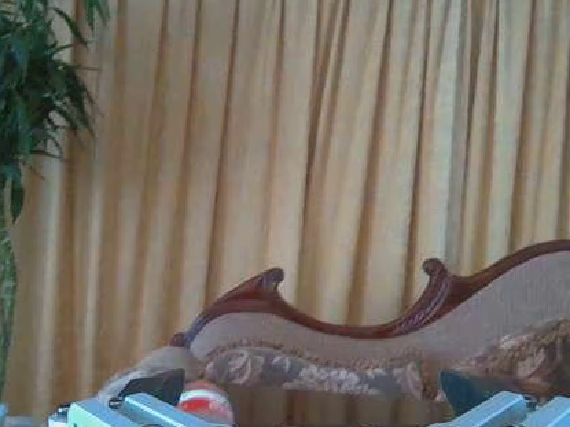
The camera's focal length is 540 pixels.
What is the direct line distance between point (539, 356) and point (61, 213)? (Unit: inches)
It's about 79.4 inches.
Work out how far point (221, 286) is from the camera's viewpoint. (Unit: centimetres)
About 243.9 centimetres.
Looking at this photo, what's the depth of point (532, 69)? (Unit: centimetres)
The depth is 248.7 centimetres.
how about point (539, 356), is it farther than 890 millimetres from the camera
Yes.
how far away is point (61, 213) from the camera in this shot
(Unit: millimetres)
Approximately 2448 millimetres.
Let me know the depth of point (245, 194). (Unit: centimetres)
The camera is 246.8 centimetres from point (245, 194).
